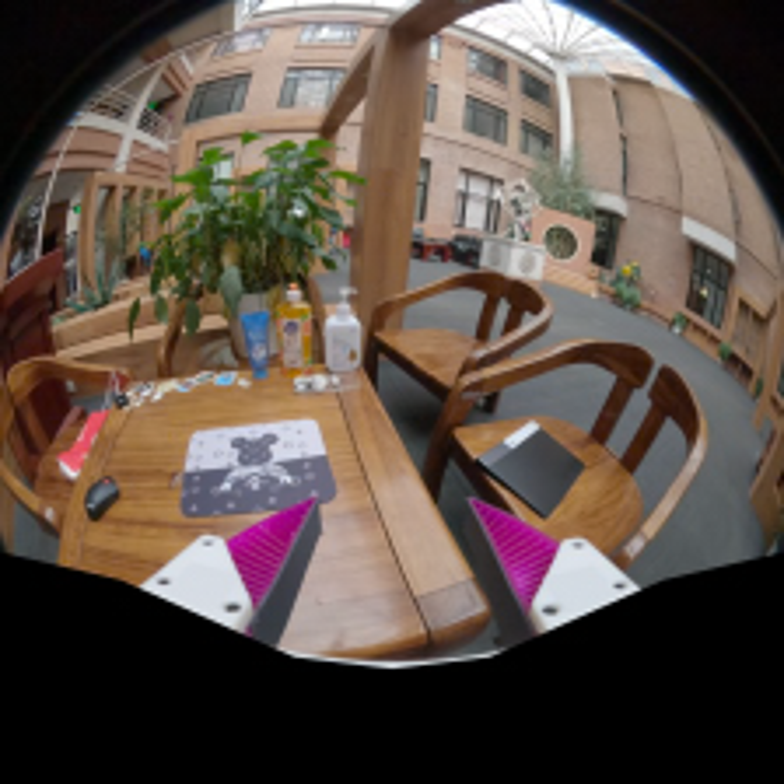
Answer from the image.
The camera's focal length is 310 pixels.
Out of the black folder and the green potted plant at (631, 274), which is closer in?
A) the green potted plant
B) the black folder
B
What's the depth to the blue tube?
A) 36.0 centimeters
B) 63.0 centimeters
B
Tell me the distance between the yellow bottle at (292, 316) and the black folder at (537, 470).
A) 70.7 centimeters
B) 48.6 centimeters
A
